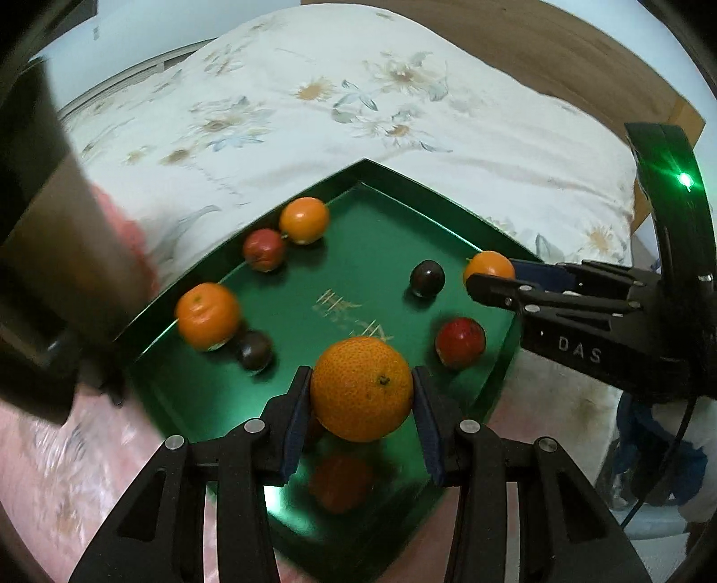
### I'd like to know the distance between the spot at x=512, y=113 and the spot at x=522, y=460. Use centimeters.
approx 58.7 centimeters

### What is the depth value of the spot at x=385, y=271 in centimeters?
The camera is 23.0 centimeters from the spot at x=385, y=271.

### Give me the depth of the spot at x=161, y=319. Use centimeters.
Around 16.9 centimeters.

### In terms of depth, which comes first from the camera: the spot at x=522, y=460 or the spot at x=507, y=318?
I'd say the spot at x=522, y=460.

